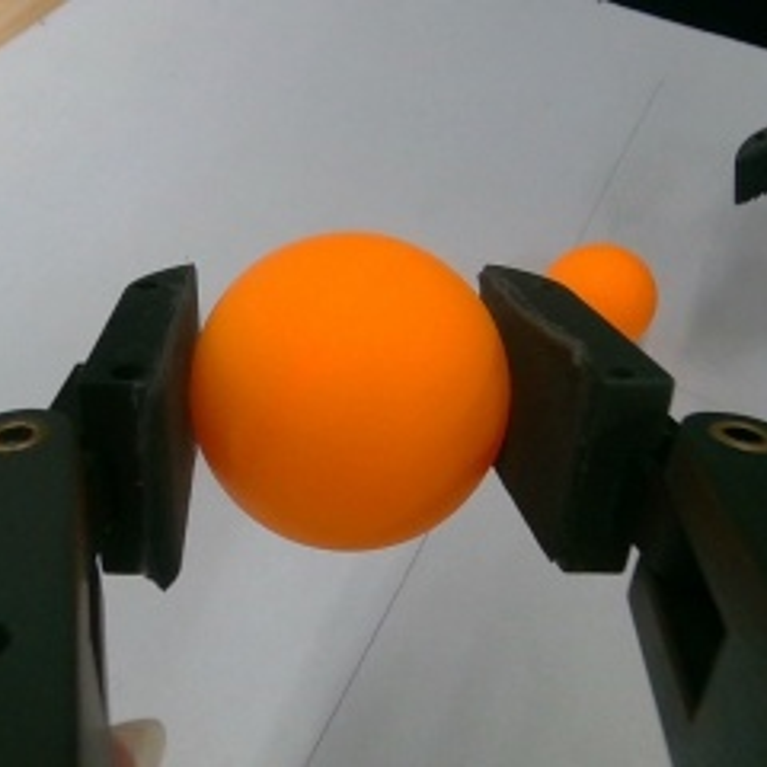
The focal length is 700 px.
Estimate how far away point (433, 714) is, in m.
0.193
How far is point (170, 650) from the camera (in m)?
0.199
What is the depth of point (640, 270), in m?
0.238
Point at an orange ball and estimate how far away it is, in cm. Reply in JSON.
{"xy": [602, 270], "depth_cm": 23.7}
